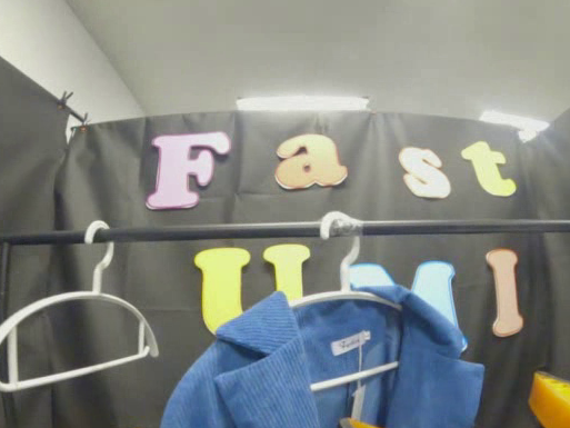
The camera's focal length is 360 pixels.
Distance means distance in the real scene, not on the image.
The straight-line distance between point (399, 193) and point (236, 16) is 1748 mm.
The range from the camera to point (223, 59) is 2399 mm.
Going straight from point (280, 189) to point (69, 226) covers 734 mm.
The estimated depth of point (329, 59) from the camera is 2356 mm.
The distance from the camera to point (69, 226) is 1046 mm.
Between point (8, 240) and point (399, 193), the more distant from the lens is point (399, 193).
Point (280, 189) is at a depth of 1164 mm.
